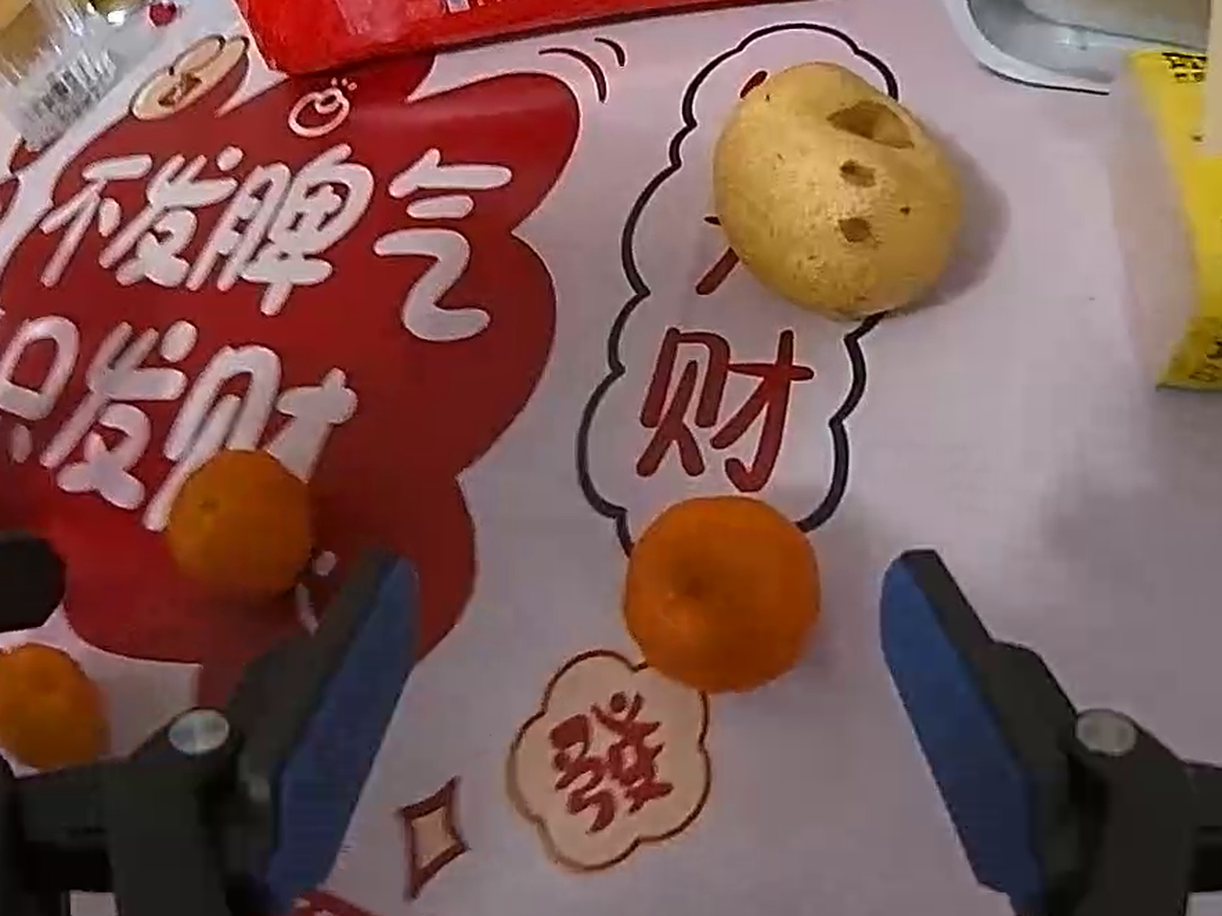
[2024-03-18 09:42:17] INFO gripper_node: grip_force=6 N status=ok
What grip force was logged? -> The logged grip force was 6 N.
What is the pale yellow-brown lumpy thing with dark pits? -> It looks like a potato.
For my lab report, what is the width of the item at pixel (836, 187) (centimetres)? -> 7.1
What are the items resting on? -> Tablecloth
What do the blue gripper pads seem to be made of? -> Rubber or soft plastic
